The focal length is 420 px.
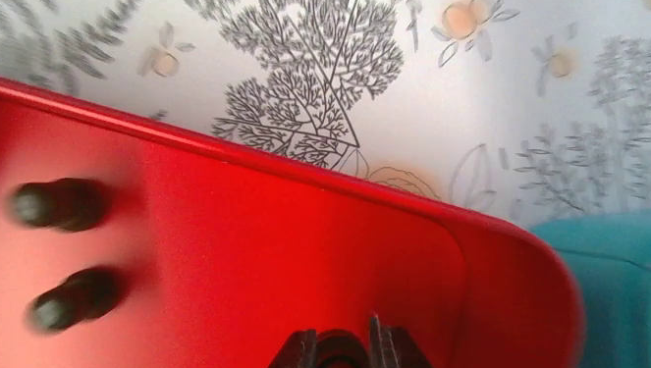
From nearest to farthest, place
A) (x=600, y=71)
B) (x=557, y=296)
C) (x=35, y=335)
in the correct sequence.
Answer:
1. (x=557, y=296)
2. (x=35, y=335)
3. (x=600, y=71)

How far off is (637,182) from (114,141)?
18.8 centimetres

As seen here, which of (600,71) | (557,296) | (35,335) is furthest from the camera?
(600,71)

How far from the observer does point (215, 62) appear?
141mm

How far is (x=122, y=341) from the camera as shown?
0.426 feet

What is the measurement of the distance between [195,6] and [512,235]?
119 mm

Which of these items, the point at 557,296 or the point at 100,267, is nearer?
the point at 557,296

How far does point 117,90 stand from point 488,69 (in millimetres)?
127

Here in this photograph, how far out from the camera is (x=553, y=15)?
157mm

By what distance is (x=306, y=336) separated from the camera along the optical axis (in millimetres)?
82

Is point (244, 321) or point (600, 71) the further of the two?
point (600, 71)

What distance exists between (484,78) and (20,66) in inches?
6.00

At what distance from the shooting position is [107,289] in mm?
126

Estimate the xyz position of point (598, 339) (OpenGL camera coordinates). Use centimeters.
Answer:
(7.0, -4.0, -10.3)

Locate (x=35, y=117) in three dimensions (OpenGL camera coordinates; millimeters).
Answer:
(-87, 20, -130)

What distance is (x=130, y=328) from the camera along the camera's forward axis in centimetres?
13.0

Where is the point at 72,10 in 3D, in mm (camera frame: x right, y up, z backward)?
(-79, 54, -136)

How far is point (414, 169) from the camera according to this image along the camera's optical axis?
147mm

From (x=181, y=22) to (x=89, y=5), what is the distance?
28 mm

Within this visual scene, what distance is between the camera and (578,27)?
158 mm

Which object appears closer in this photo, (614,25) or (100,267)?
(100,267)

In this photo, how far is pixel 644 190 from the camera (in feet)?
0.517
